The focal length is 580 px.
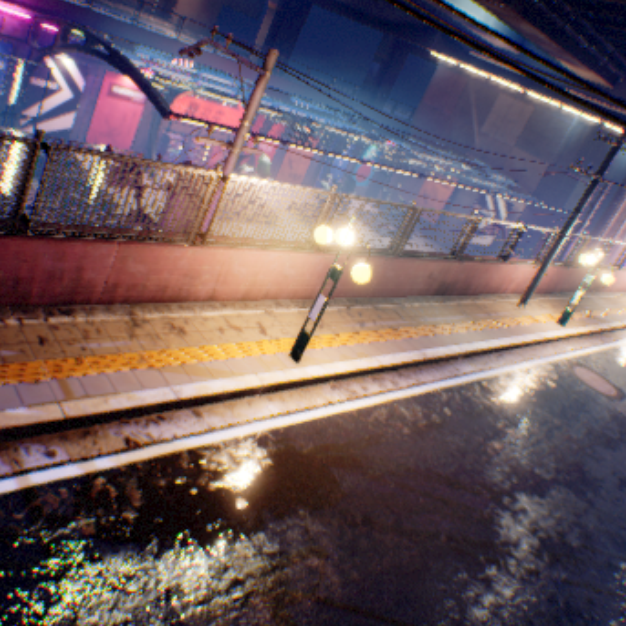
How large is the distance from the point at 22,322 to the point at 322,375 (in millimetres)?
4252

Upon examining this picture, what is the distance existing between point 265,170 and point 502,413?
23994 millimetres

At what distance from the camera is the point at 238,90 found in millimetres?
26123

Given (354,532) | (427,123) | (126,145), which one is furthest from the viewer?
(427,123)

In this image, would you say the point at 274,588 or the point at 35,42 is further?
the point at 35,42

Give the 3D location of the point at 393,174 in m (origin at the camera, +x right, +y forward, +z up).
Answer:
(6.77, 48.04, 11.91)

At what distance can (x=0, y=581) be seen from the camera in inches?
194

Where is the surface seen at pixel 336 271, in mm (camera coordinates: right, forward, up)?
(346, 8488, 663)

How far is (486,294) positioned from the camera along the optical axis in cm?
1642

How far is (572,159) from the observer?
135ft

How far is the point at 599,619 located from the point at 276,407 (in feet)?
15.2

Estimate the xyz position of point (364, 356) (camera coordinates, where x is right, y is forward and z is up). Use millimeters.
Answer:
(882, 10255, -680)

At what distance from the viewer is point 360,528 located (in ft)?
23.3

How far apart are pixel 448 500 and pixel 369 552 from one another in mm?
1809

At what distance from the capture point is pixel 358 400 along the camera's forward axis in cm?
940

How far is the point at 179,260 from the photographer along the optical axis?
861 centimetres

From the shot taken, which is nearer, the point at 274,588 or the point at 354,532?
the point at 274,588

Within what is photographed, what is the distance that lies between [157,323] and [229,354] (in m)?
1.11

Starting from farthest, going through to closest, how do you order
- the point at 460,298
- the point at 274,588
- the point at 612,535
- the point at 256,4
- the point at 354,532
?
the point at 256,4
the point at 460,298
the point at 612,535
the point at 354,532
the point at 274,588

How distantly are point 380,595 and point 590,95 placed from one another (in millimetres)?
28219

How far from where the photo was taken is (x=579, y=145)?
40.5 m

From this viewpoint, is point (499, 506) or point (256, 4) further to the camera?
point (256, 4)

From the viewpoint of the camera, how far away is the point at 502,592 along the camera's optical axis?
720 centimetres
